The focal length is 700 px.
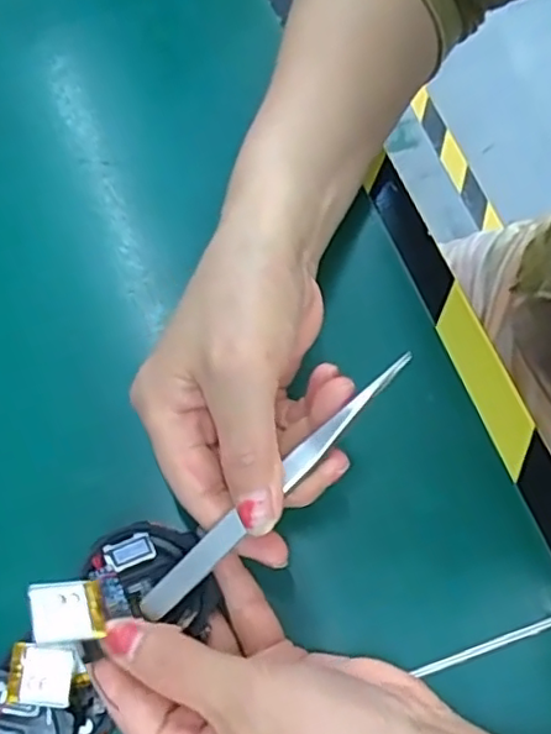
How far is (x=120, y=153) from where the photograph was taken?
1.183ft

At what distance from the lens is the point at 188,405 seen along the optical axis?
0.24 m

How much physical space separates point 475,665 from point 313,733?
0.10 meters

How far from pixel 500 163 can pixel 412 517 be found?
1120mm

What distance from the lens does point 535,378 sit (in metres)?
0.42

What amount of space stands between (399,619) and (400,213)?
0.19 meters

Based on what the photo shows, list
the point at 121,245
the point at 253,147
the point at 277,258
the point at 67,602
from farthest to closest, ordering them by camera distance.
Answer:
the point at 121,245
the point at 253,147
the point at 277,258
the point at 67,602

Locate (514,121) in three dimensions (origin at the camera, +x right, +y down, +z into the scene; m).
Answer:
(0.393, -0.403, 1.249)

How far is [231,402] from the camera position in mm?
230

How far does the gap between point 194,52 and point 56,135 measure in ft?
0.30

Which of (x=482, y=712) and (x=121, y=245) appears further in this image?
(x=121, y=245)

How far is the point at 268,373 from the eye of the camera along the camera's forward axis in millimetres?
231

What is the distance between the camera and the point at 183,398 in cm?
24.3

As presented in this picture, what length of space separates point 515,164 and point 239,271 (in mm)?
1164

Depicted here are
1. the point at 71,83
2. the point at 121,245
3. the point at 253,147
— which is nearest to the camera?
the point at 253,147

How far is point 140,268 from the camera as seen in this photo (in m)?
0.34

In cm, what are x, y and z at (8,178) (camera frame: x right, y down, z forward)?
(-13.7, -9.5, 35.5)

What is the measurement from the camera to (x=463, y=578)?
0.913 feet

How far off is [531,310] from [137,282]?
241mm

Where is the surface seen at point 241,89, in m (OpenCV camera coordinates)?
(-0.019, -0.143, 0.378)

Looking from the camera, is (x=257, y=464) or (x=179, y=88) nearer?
(x=257, y=464)

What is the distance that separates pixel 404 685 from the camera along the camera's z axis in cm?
22.2

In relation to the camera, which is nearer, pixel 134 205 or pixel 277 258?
pixel 277 258
